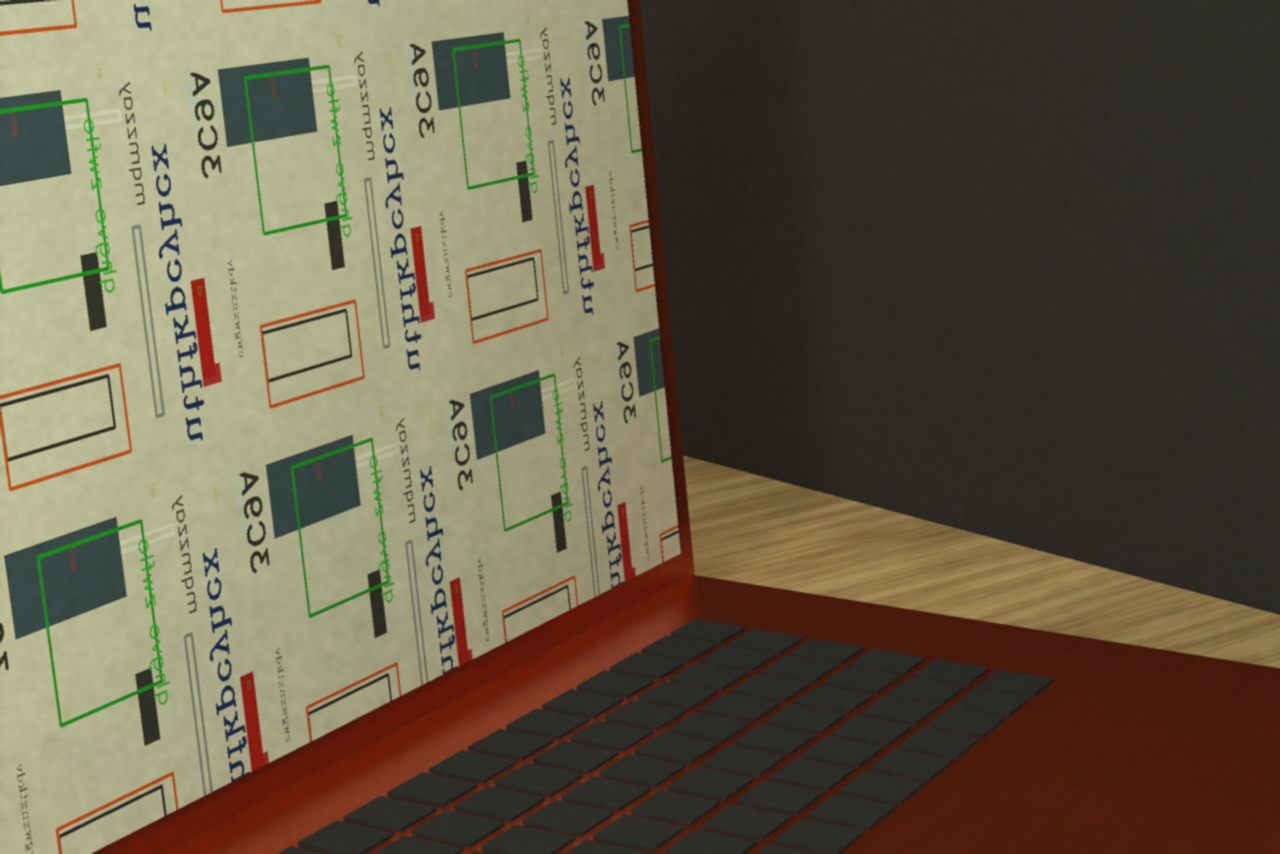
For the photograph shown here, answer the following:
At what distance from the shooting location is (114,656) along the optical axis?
2.022 feet

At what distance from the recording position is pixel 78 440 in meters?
0.606

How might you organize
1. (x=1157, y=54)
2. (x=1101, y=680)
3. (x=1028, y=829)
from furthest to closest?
(x=1157, y=54) → (x=1101, y=680) → (x=1028, y=829)

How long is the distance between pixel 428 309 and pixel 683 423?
34.8 cm

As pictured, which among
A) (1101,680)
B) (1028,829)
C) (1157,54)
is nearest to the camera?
(1028,829)

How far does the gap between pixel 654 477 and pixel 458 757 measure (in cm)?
17.1

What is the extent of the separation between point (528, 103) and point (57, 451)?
0.736 ft

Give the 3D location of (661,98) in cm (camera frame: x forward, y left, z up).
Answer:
(105.4, -0.8, 12.6)

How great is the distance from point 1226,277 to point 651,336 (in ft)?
0.609

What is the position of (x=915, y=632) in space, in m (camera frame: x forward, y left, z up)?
(0.809, -0.081, -0.060)

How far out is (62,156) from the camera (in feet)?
1.975

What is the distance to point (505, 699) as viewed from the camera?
743 millimetres

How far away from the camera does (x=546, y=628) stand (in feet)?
2.578

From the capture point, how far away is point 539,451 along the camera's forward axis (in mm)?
782

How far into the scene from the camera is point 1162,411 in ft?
2.947

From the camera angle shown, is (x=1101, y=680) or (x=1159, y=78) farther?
(x=1159, y=78)

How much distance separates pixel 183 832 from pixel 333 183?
0.548 feet

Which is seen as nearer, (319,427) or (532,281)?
(319,427)

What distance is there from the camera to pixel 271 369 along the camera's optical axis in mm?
669

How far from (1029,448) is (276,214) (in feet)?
1.165

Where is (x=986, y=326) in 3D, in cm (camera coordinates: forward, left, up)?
(94.9, -11.9, 3.5)

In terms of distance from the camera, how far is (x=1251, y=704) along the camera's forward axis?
750 millimetres

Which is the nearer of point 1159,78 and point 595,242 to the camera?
point 595,242
